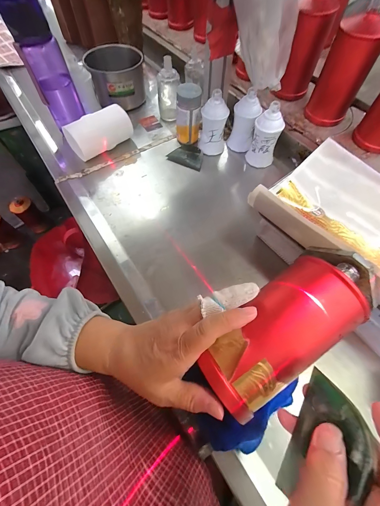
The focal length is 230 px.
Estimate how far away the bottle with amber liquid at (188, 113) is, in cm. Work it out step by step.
Edge pixels: (189, 82), (187, 145)
Real span ≈ 13.6 cm
Span in pixels = √((189 − 187)² + (145 − 82)²) = 63 px
Depth = focal length × real span / span in pixels = 230 × 13.6 / 63 = 49.7 cm
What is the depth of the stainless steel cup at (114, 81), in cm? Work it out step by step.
Edge pixels: (125, 44), (125, 111)
Real span ≈ 17.4 cm
Span in pixels = 111 − 44 = 67 px
Depth = focal length × real span / span in pixels = 230 × 17.4 / 67 = 59.7 cm
